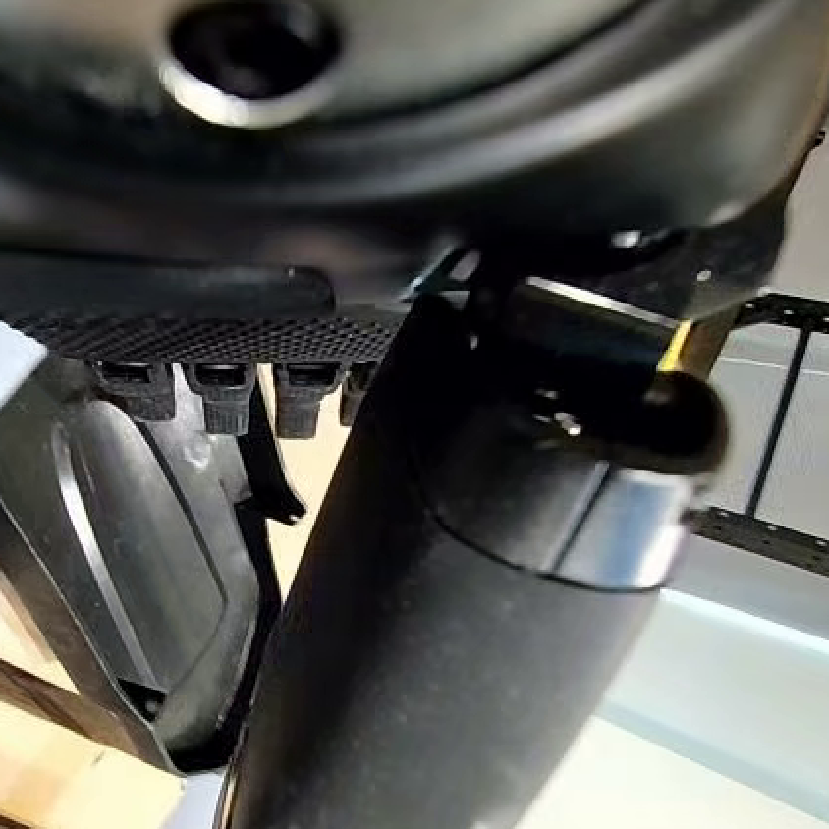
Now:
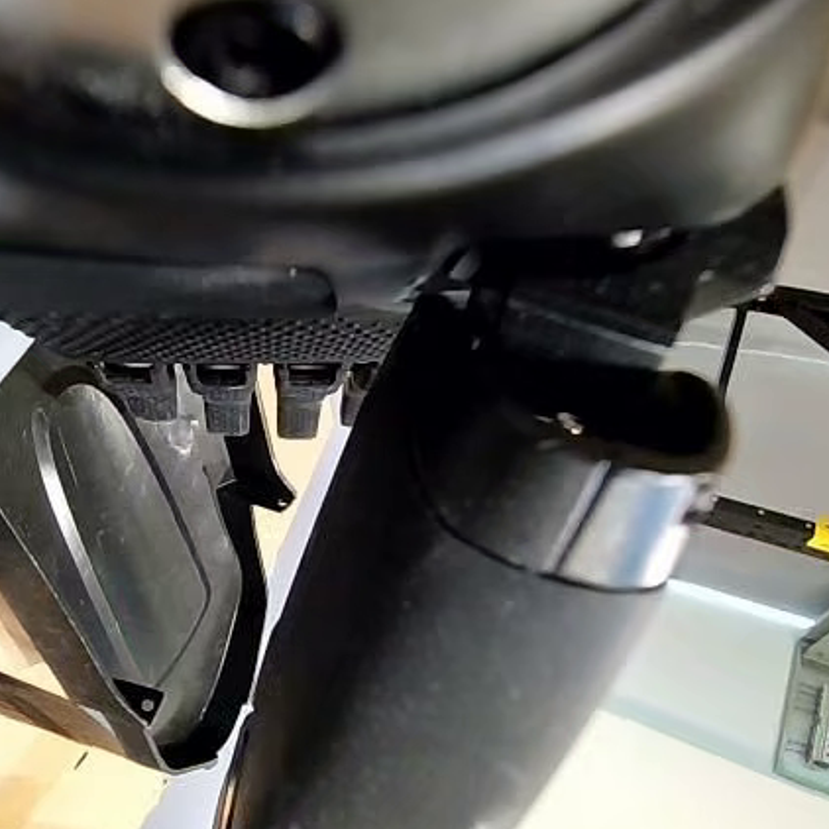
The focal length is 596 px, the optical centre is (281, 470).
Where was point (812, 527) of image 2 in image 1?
out of view
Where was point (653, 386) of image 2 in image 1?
on the gripper
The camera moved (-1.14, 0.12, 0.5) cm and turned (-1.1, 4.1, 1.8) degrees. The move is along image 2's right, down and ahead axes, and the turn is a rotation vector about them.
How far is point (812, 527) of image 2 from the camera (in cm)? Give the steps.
Same point in image 1: out of view, so can't triangulate
Depth by eye ≈ 62.4 cm
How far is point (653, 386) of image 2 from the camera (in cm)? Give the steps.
Same point in image 1: it moves with the camera, so can't triangulate
Depth by eye ≈ 6.1 cm
